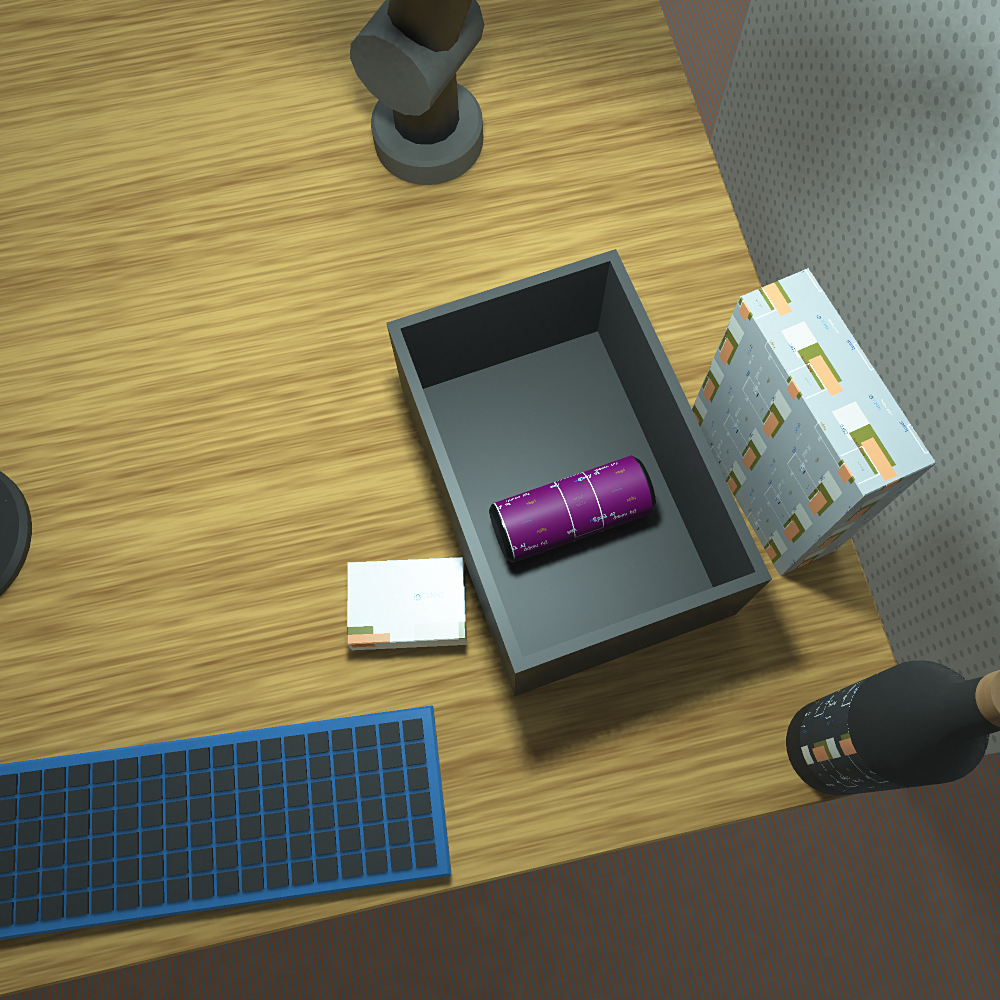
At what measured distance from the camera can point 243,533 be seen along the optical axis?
2.756 feet

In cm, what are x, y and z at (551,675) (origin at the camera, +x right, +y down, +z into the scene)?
(4.1, 13.8, 75.4)

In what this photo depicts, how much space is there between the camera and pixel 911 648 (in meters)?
1.483

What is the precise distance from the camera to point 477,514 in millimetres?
841

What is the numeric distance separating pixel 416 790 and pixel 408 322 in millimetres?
372

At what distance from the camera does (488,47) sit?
1017 millimetres

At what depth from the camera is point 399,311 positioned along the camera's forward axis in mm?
912

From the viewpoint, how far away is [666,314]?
90.8 centimetres

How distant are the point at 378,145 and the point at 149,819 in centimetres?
64.5

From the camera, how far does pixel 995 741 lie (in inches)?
50.96

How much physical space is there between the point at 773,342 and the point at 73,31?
0.841 meters

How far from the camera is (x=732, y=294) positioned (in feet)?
3.002

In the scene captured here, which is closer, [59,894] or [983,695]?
[983,695]

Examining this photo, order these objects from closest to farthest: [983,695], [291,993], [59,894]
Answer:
1. [983,695]
2. [59,894]
3. [291,993]

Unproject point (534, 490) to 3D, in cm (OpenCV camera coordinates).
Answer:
(2.9, -0.8, 80.3)

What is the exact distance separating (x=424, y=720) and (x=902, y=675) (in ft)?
1.195

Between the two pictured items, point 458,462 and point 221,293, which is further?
point 221,293
